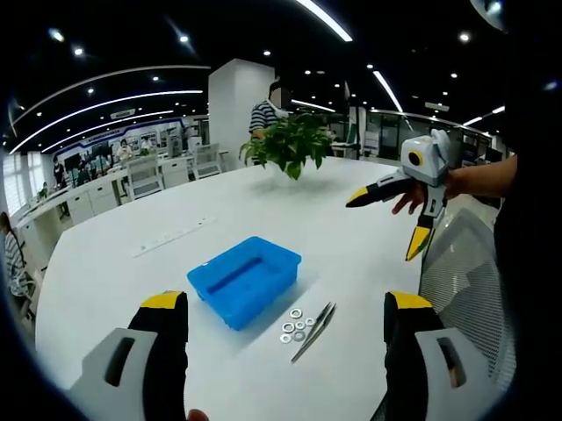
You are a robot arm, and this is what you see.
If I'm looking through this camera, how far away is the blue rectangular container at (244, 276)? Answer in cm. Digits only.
33.8
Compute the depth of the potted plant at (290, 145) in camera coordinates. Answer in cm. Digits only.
68.6
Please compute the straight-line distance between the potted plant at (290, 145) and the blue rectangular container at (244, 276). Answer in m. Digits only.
0.527
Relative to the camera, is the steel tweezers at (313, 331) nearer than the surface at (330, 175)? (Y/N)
Y
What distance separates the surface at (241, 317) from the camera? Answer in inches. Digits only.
8.7
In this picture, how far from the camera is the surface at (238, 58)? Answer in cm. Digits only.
244.2
